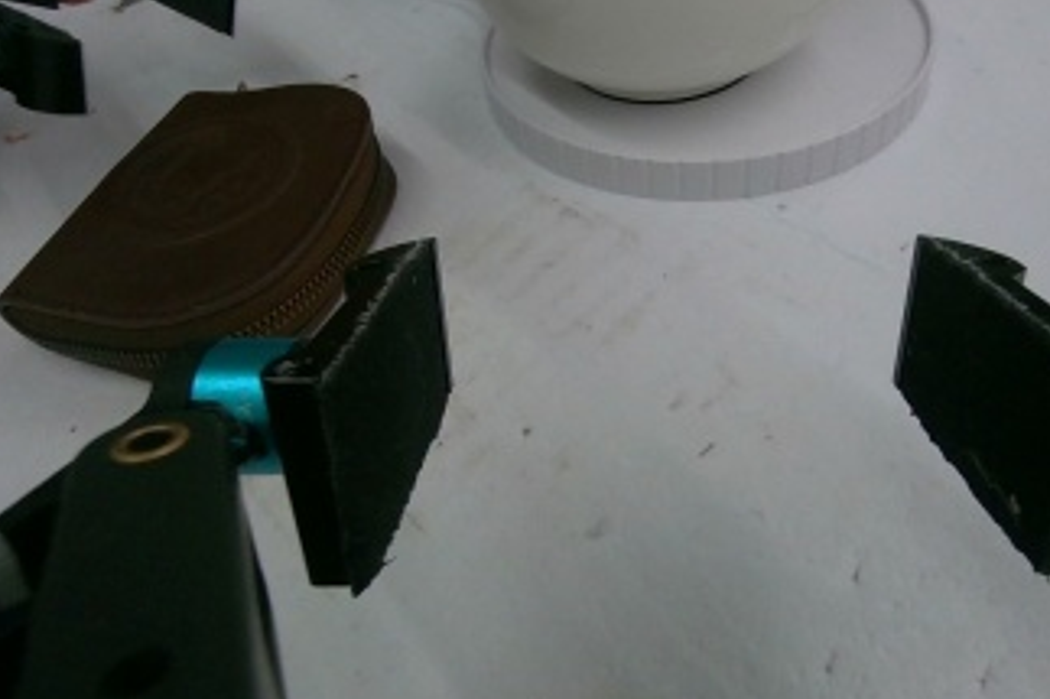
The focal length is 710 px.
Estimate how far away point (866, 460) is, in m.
0.163
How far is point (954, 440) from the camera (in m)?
0.096
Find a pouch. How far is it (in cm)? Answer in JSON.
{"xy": [203, 251], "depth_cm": 19.0}
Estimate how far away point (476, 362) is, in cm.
19.1
